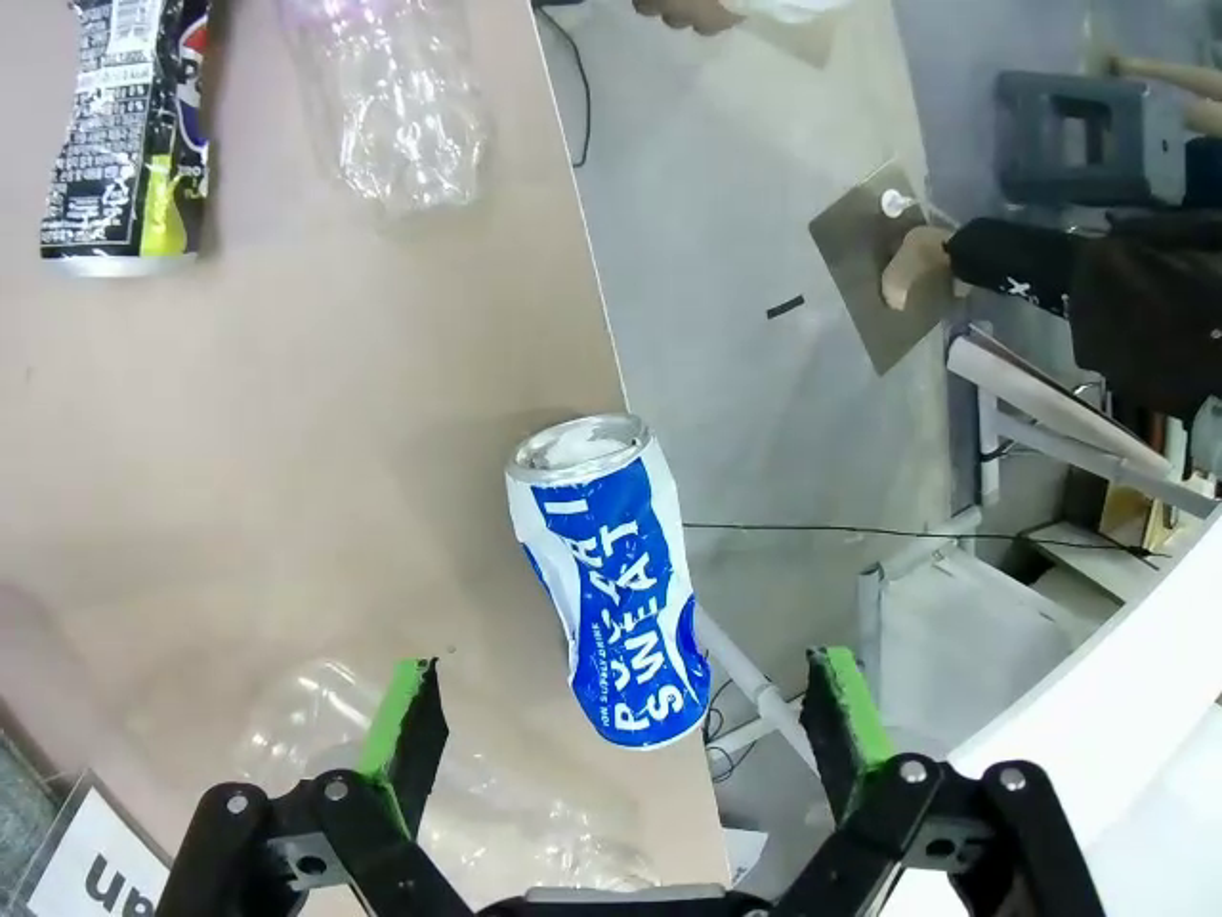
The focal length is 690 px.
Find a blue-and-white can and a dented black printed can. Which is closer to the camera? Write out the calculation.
Blue-and-white can: at (592, 486), depth ≈ 21.5 cm
Dented black printed can: at (128, 176), depth ≈ 14.0 cm
Comparison: 14.0 < 21.5
Closer: dented black printed can
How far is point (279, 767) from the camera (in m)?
0.258
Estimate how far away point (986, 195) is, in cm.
134.8
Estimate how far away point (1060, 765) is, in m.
0.554
